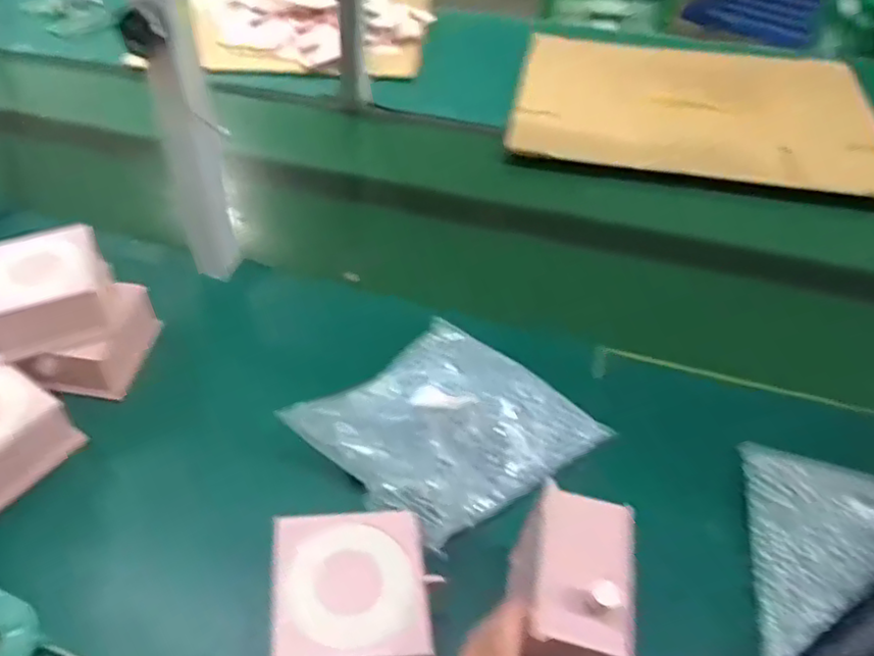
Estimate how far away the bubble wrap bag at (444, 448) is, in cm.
56.7
